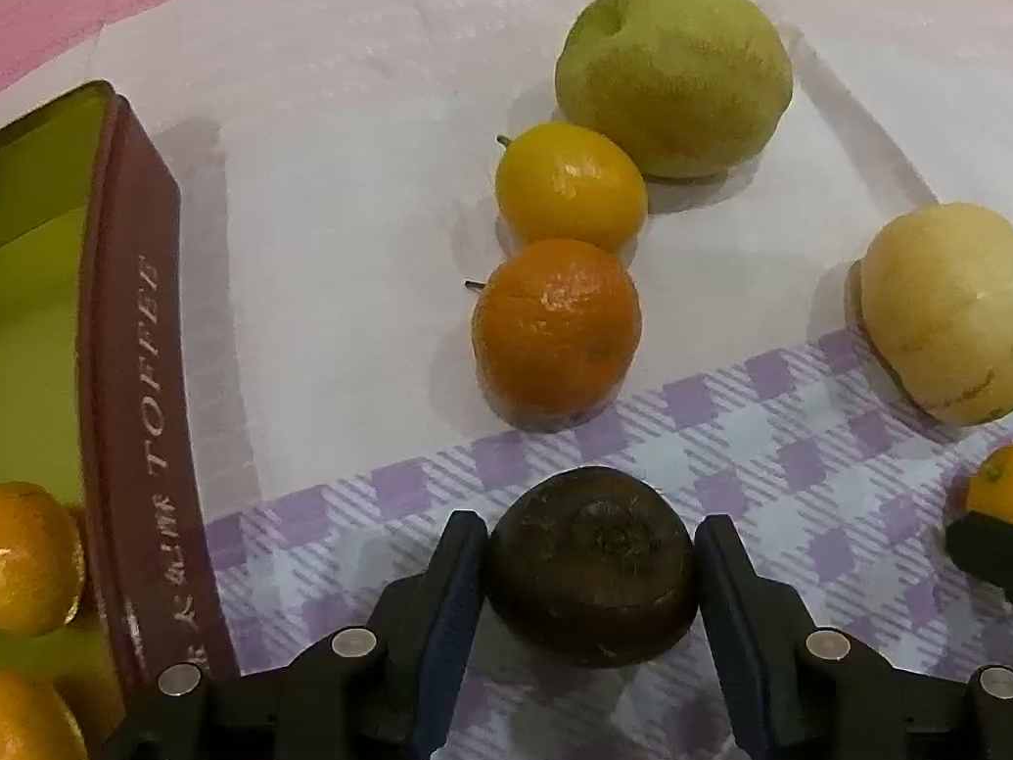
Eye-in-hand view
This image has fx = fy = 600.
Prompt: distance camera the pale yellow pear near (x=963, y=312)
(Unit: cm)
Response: 13.2 centimeters.

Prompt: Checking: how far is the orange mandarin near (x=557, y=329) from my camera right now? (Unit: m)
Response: 0.124 meters.

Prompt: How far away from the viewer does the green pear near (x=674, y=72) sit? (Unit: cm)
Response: 13.4 centimeters.

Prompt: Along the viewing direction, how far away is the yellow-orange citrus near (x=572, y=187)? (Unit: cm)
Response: 13.9 centimeters.

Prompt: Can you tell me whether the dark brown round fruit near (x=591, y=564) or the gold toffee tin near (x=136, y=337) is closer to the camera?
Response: The dark brown round fruit.

